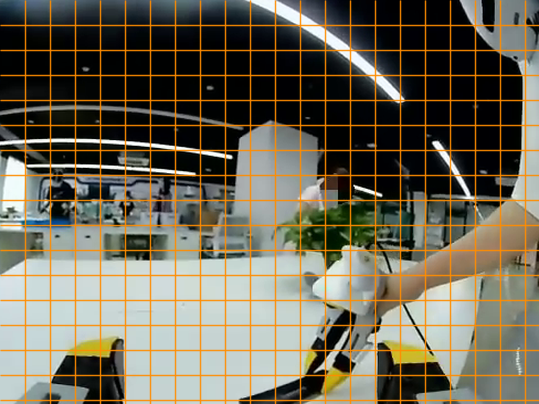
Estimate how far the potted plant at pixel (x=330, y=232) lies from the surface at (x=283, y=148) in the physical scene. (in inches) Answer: Approximately 108.8 inches.
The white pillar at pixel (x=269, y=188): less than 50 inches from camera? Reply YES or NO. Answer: NO
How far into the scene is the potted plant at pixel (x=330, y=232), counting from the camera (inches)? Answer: That's 29.4 inches.
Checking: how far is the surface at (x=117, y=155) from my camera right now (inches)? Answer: About 166.7 inches from the camera.
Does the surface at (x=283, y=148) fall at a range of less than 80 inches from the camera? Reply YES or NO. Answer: NO
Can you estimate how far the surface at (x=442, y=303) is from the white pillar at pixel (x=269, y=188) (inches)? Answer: Around 109.6 inches, point to point.
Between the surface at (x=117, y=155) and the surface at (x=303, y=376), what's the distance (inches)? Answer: Roughly 210.1 inches.
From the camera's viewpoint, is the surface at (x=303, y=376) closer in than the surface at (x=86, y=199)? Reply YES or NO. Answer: YES
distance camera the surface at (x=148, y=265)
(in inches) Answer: The surface at (x=148, y=265) sits about 35.7 inches away.
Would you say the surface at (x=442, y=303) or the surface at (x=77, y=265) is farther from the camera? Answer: The surface at (x=77, y=265).
